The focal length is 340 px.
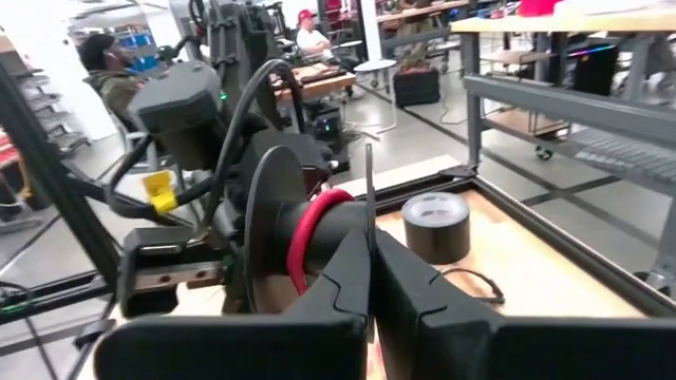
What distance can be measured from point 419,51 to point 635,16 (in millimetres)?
3971

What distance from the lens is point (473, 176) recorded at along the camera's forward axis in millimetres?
720

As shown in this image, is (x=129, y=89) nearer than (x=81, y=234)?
No

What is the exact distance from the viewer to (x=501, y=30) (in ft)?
5.003

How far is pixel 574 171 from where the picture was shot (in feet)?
6.926

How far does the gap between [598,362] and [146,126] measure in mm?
255

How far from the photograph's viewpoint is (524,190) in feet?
6.650

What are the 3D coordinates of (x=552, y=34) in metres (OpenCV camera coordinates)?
(1.233, -0.874, 1.924)

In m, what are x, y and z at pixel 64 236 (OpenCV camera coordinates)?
(-2.195, 0.401, 2.718)

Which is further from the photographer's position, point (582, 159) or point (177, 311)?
point (582, 159)

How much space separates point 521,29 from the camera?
140.6 centimetres

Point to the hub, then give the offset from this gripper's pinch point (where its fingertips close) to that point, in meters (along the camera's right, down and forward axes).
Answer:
(315, 238), offset (-0.019, 0.000, 0.019)

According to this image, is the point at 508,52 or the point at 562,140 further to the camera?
the point at 508,52

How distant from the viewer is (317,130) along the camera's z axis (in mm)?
2721

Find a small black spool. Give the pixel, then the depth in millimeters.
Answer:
(268, 238), 127 millimeters

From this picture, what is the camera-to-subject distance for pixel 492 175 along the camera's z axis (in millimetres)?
2254

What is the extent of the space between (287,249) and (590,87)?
11.314ft

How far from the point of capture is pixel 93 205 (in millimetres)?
600

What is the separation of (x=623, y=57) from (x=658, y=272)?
2471mm
